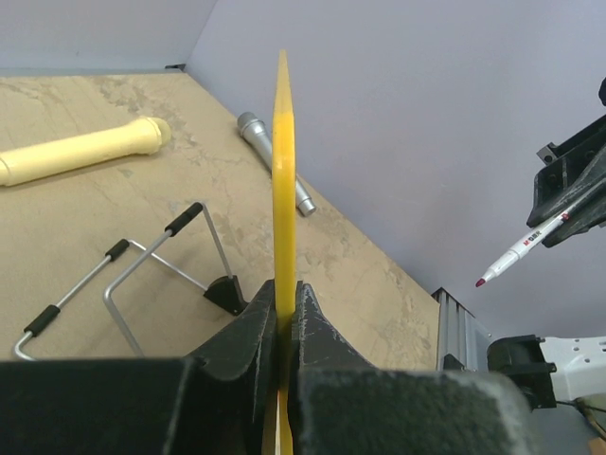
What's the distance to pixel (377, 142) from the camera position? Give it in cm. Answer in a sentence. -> Seen from the camera, pixel (377, 142) lies at a depth of 71.7 centimetres.
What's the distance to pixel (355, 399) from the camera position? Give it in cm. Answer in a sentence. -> Seen from the camera, pixel (355, 399) lies at a depth of 3.4 centimetres.
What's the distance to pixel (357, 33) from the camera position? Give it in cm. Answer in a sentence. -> Seen from the camera, pixel (357, 33) lies at a depth of 65.9 centimetres.
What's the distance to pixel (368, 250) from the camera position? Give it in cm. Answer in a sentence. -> Seen from the camera, pixel (368, 250) lies at a depth of 72.1 centimetres.
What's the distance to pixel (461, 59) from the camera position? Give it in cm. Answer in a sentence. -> Seen from the camera, pixel (461, 59) lies at a depth of 61.8 centimetres.
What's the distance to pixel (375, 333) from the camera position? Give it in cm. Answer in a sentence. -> Seen from the camera, pixel (375, 333) lies at a depth of 55.8 centimetres.
